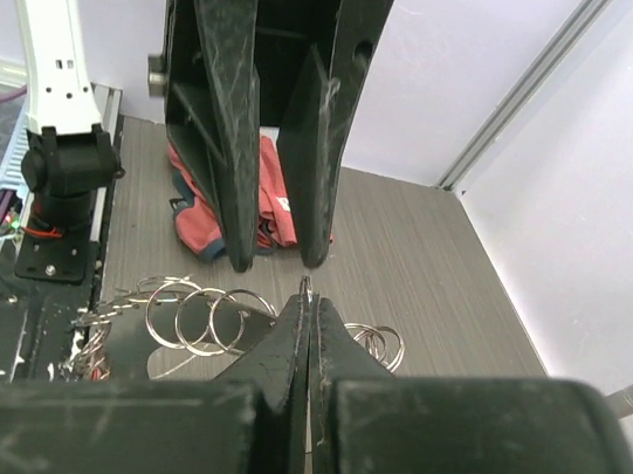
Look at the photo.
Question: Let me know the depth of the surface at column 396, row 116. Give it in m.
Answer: 0.927 m

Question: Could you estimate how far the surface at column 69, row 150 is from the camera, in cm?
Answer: 47.0 cm

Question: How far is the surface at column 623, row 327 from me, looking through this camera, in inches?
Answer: 27.3 in

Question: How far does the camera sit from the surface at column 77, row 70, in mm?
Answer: 454 mm

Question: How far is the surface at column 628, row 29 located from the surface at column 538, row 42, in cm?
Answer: 14.4 cm

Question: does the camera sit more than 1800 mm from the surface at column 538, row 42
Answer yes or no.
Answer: no

